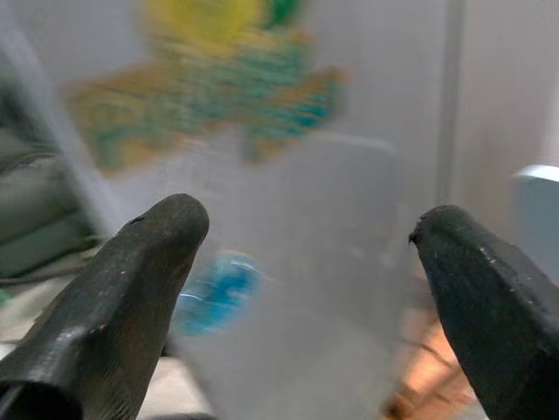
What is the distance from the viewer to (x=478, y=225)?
8.4 centimetres

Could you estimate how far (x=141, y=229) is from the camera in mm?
77

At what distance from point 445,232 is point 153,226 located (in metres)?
0.069

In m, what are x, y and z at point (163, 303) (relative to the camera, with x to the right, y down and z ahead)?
(-0.025, 0.021, 0.076)

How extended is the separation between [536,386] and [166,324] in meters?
0.073

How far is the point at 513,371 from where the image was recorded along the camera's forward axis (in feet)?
0.218

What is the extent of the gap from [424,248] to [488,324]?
0.090 feet

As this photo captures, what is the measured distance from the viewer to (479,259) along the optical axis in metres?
0.070

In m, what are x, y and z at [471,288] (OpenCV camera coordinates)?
(0.040, 0.017, 0.072)

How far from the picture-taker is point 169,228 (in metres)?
0.081

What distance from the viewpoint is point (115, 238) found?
74 millimetres

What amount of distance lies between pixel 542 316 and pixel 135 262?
0.234 ft

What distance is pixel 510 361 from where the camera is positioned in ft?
0.219

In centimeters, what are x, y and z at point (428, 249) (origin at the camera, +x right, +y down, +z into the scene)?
(3.9, 1.2, 9.2)

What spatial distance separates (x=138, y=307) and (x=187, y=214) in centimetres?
3.3

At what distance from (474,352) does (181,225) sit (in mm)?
74

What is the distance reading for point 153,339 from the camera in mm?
71

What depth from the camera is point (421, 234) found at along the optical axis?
98 mm
